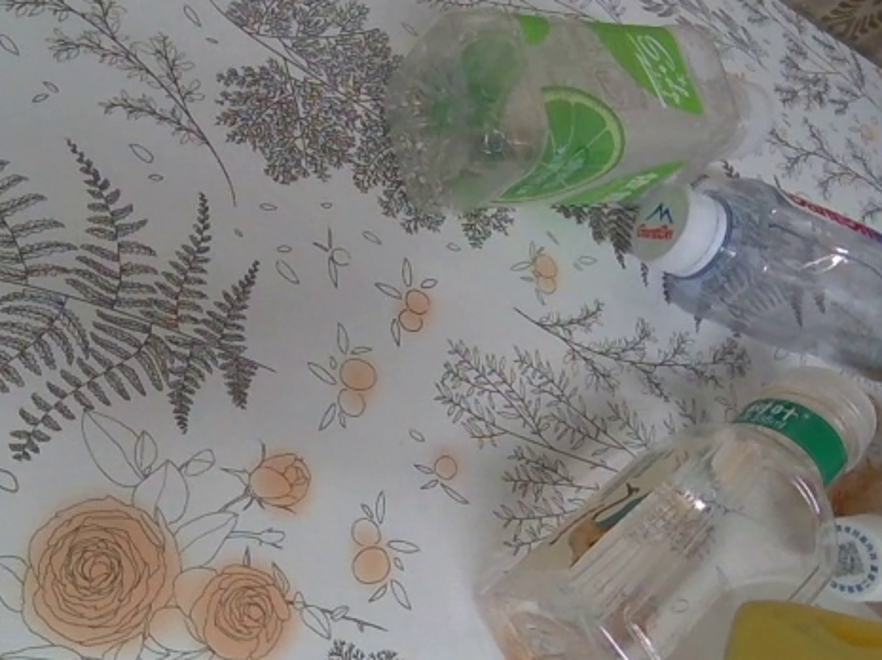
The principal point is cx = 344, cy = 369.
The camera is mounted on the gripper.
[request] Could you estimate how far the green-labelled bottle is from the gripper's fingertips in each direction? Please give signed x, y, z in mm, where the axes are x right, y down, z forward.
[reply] (69, -119, 140)
